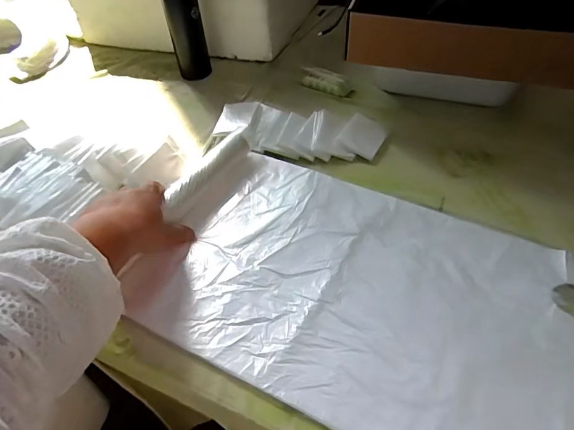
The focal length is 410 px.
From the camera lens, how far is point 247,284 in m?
0.497

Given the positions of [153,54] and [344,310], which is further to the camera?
[153,54]

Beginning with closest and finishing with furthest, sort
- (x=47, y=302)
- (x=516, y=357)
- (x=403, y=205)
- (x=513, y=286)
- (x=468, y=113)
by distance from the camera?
(x=47, y=302)
(x=516, y=357)
(x=513, y=286)
(x=403, y=205)
(x=468, y=113)

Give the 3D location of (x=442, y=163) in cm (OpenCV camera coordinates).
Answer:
(23.3, -7.7, 62.1)

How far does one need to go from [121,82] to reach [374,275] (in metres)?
0.653

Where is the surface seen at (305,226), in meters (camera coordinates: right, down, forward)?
(0.024, 0.015, 0.548)

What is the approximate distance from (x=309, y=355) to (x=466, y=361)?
161 millimetres

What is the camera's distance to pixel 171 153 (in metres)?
0.617

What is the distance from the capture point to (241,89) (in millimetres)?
788

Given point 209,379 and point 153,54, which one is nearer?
point 209,379

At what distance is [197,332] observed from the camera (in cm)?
45.6

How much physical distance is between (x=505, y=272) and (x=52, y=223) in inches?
18.94

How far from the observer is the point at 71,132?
68.1cm

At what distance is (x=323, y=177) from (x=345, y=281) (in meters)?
0.175

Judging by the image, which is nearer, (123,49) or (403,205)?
(403,205)

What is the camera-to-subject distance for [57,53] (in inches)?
36.35

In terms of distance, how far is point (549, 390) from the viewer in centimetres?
40.2

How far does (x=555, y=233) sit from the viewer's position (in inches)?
20.86

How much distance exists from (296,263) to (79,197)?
11.88 inches

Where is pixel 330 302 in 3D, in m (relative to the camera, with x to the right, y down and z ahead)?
(0.050, 0.101, 0.476)

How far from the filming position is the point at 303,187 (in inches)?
23.33

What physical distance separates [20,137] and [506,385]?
29.90 inches

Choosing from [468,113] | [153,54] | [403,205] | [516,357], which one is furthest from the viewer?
[153,54]
